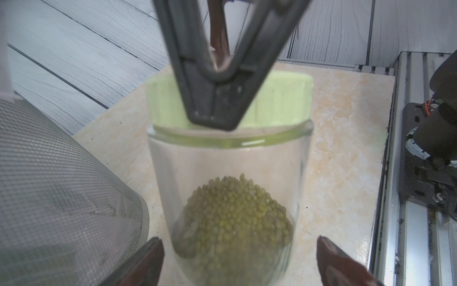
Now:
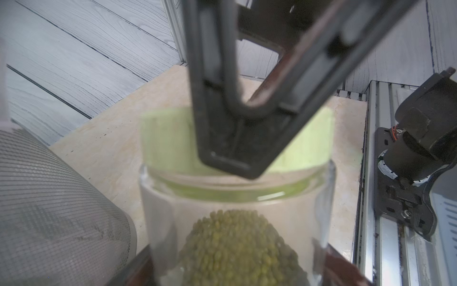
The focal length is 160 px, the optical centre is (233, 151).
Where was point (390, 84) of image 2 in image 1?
[425, 53]
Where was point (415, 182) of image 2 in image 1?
[452, 162]
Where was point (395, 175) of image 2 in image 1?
[427, 155]
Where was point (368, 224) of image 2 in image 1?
[391, 208]
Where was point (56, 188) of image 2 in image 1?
[67, 164]
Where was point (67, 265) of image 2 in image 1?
[80, 236]
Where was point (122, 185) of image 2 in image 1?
[136, 169]
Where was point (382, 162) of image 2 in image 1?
[411, 141]
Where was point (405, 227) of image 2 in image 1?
[438, 212]
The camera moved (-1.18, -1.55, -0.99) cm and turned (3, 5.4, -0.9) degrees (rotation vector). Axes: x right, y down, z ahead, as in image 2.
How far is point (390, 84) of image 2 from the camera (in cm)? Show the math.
Same point in image 1: (425, 53)
Lens distortion: small, but non-square pixels can throw off triangulation
Depth by eye ~ 48.0 cm
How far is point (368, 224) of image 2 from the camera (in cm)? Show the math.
Same point in image 1: (391, 208)
Lens distortion: small, but non-square pixels can throw off triangulation
Depth by eye ~ 24.7 cm
